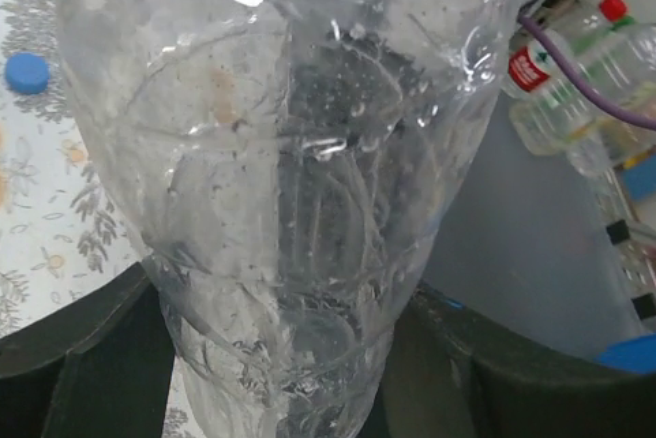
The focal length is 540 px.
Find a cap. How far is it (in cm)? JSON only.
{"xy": [27, 73], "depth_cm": 41.7}
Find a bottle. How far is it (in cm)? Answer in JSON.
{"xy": [634, 62], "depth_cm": 62.7}
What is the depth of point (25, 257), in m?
0.36
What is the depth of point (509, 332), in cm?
8.7
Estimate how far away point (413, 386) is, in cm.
9.6
